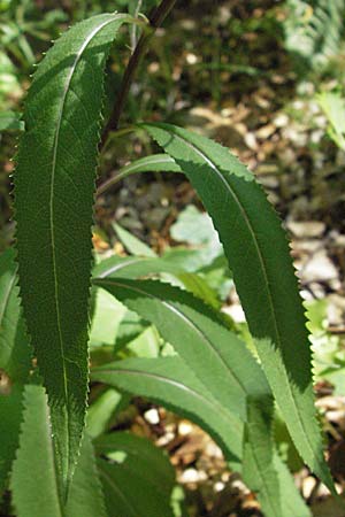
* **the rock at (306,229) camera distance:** 0.718 metres
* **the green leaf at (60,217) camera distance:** 0.284 metres
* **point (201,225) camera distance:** 0.663 metres
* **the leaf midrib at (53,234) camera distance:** 0.285 metres
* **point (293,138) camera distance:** 0.809 metres
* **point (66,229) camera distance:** 0.284 metres
